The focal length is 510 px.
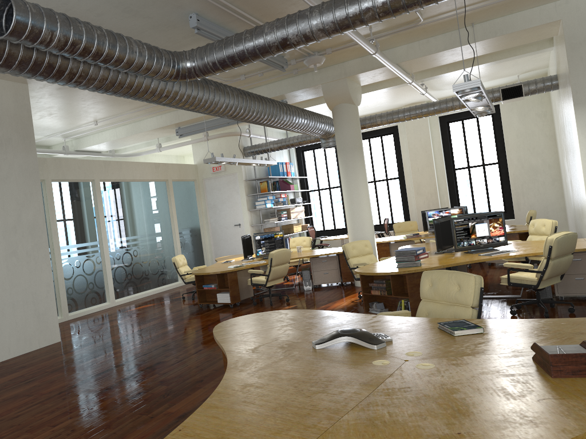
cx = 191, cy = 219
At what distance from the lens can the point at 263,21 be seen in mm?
7240

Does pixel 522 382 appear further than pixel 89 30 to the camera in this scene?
No

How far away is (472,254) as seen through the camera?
24.0ft

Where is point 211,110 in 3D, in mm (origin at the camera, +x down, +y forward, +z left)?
(-1635, 7570, -296)

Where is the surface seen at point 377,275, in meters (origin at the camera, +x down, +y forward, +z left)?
(0.82, 7.42, -2.72)

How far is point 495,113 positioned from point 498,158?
1.30 m

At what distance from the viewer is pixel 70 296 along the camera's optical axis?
11.0m

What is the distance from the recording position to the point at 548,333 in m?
3.16

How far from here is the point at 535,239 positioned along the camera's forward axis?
862 centimetres

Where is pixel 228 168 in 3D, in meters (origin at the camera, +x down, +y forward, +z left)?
(-1.51, 15.11, -1.10)

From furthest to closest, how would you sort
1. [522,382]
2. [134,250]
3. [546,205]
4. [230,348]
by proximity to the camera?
1. [546,205]
2. [134,250]
3. [230,348]
4. [522,382]

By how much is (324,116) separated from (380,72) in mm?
1835

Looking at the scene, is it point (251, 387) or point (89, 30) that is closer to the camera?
point (251, 387)

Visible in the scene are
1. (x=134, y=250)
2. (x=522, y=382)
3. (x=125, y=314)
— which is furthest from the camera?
(x=134, y=250)

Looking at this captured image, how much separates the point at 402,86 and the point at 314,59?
13.8 feet

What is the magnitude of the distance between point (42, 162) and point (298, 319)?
7737mm

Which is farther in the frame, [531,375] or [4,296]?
[4,296]

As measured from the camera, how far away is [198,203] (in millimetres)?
15608

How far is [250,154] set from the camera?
14982mm

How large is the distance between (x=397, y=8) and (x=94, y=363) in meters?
5.49

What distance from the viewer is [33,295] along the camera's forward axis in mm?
8314

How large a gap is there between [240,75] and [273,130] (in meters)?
7.19

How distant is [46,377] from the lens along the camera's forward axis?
6.46 metres
